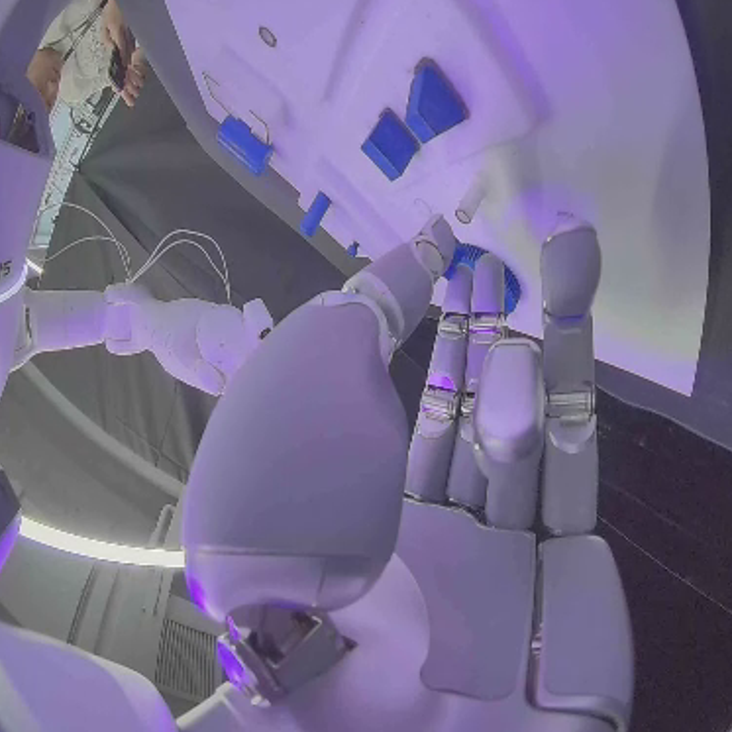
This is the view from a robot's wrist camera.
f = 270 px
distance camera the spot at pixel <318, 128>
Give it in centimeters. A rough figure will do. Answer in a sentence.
The distance between the lens and the spot at pixel <318, 128> is 17cm.
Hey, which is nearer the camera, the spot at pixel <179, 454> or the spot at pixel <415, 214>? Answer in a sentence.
From the camera's viewpoint, the closer of the spot at pixel <179, 454> and the spot at pixel <415, 214> is the spot at pixel <415, 214>.
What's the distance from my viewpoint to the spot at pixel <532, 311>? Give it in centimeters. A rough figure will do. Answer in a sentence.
Relative to the camera, the spot at pixel <532, 311> sits at a depth of 17cm.
